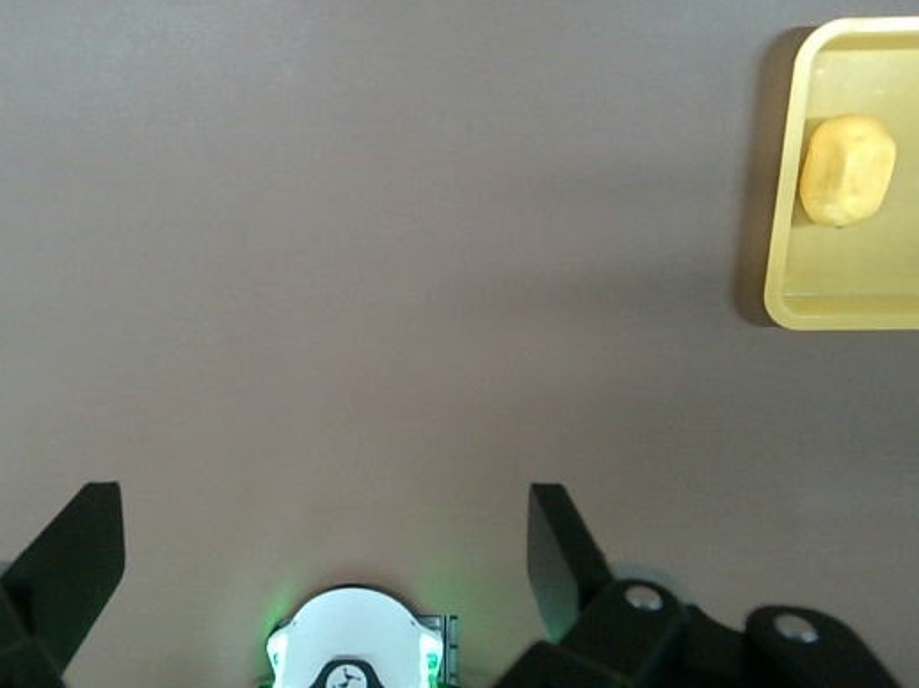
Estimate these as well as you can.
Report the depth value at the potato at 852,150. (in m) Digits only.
0.550
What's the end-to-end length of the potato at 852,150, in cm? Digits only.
9.0
